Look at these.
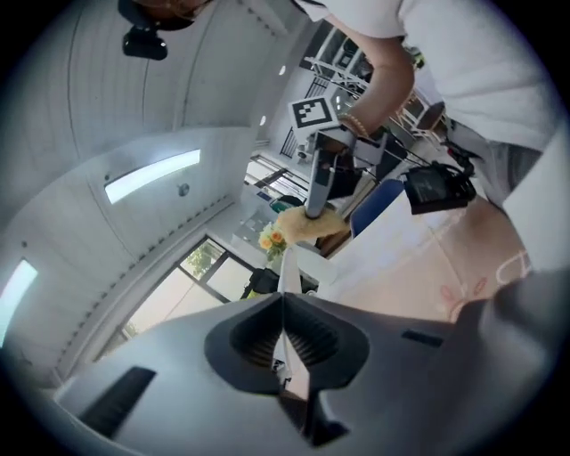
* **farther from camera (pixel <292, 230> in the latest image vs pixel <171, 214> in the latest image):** pixel <171, 214> in the latest image
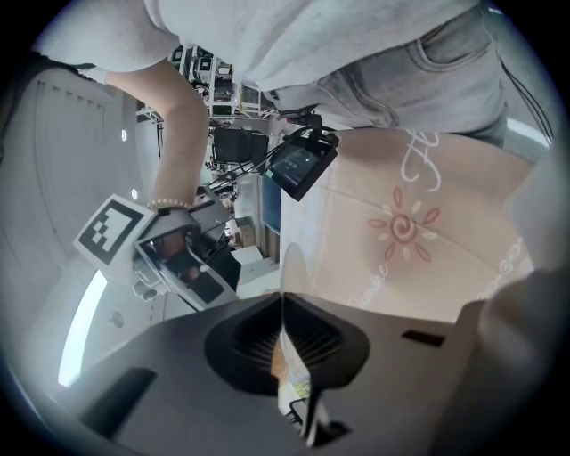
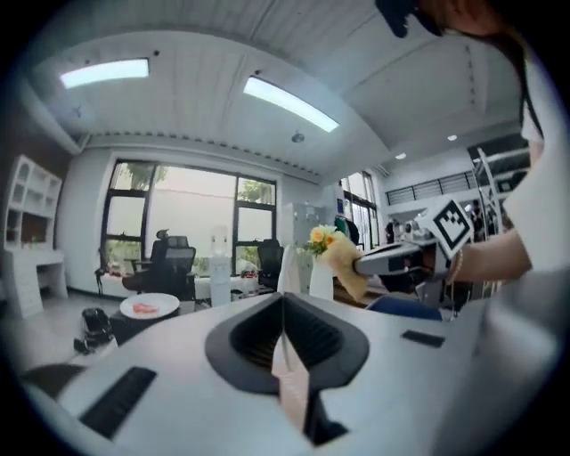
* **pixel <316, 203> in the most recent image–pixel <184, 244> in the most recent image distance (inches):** 114
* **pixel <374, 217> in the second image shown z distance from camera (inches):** 8
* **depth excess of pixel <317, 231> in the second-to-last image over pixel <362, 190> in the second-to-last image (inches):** 6
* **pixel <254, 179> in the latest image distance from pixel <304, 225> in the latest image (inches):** 58
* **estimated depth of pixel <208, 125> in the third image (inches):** 66
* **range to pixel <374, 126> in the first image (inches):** 7
